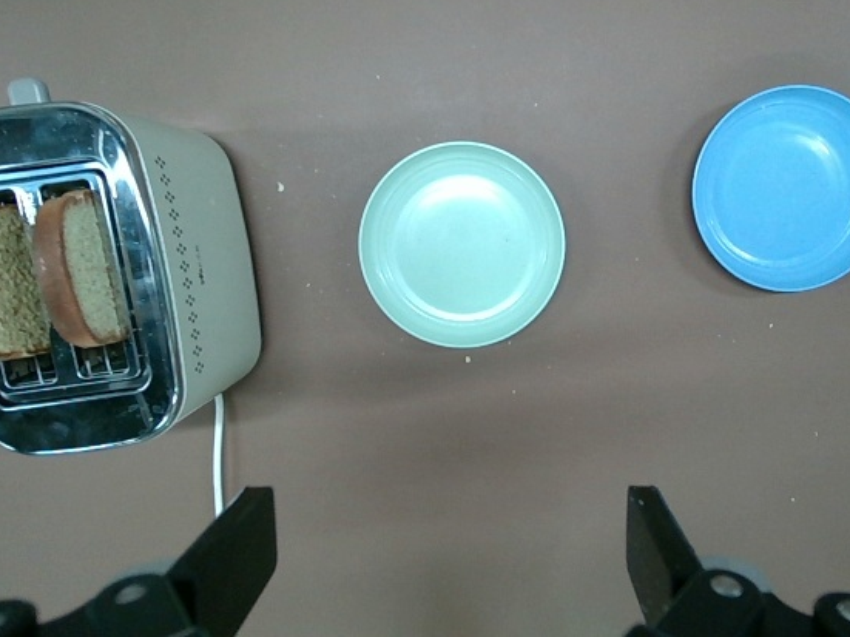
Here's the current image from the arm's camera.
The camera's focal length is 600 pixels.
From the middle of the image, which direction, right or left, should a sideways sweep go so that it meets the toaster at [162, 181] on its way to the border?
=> left
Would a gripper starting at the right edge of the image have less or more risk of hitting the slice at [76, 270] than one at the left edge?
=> less
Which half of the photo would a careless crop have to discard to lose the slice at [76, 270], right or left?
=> left
